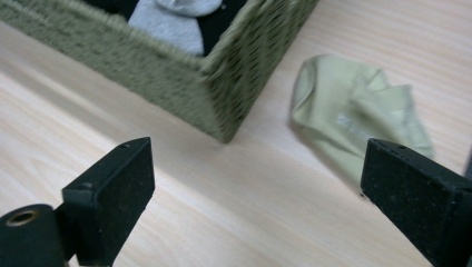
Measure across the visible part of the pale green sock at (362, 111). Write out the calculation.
True span ≈ 9.8 cm
Endpoints: (299, 137), (410, 92)
Apparent span = √((410 − 299)² + (137 − 92)²) = 120 px
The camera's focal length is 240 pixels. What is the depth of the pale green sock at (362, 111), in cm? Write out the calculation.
Distance = focal length × true span / apparent span = 240 × 9.8 / 120 = 19.6 cm
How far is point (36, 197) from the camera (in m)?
0.22
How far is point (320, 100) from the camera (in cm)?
20.8
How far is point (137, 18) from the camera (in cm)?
23.8
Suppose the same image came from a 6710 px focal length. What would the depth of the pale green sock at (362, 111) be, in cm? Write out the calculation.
Distance = focal length × true span / apparent span = 6710 × 9.8 / 120 = 548.0 cm
